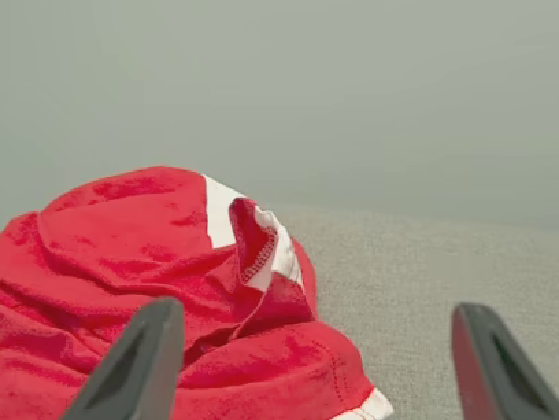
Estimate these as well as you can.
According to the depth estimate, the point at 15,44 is thirty-three inches from the camera.
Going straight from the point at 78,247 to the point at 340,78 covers nineteen inches.
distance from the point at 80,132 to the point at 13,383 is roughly twenty-five inches
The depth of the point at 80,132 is thirty-four inches.
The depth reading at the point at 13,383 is eleven inches.
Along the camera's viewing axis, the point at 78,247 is fourteen inches out.
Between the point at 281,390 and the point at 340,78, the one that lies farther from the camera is the point at 340,78.
